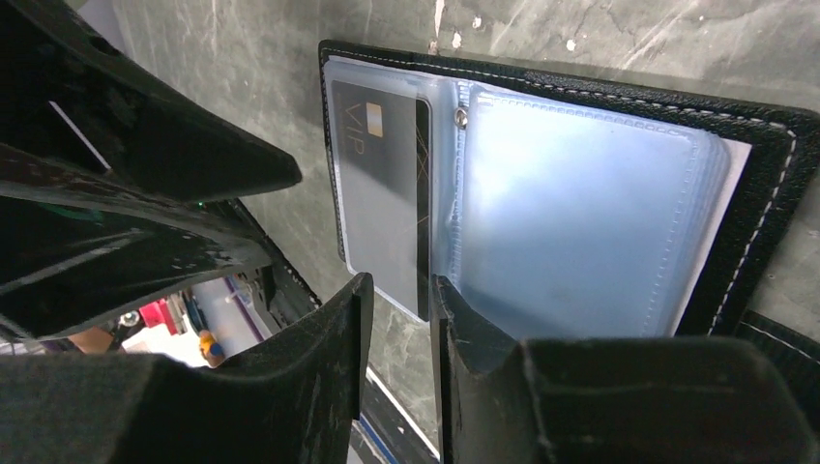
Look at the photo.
1. In a per-half count of items, which half's total, right or left, does the card holder near (622,234) not add to?
left
2. Pushing the card holder near (622,234) leftward: does that bring it nearer the image centre?
yes
